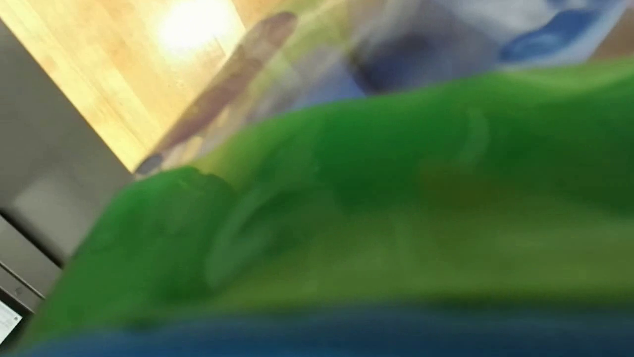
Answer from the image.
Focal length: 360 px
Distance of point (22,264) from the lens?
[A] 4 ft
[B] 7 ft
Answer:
B
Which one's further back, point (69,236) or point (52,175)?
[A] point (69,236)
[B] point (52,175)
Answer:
A
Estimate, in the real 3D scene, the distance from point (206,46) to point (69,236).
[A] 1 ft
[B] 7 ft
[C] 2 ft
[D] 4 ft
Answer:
B
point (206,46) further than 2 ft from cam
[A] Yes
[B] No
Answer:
B
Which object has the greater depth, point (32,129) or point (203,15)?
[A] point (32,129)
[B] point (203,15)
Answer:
A
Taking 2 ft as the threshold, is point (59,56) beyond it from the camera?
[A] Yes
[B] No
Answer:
B
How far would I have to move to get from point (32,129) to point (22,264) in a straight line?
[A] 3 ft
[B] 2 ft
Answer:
A
